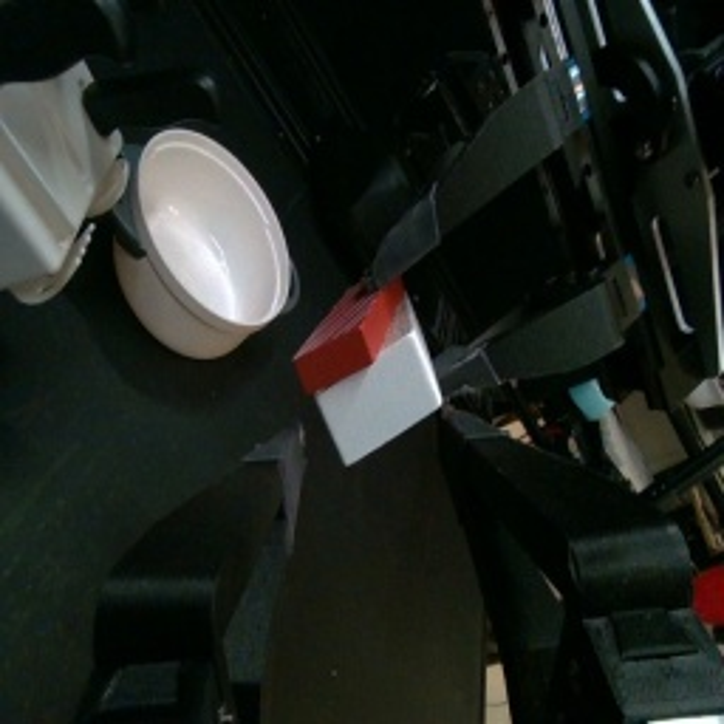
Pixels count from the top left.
**Please tell me the depth of the point at [660, 612] as seen from the camera. Roughly is fine.**
In camera coordinates, the point at [660, 612] has a depth of 7 centimetres.

**Please tell me the depth of the point at [137, 651] as seen from the camera. Roughly is fine.**
In camera coordinates, the point at [137, 651] has a depth of 7 centimetres.

**Please tell me the depth of the point at [148, 671] as seen from the camera. Roughly is fine.**
In camera coordinates, the point at [148, 671] has a depth of 7 centimetres.

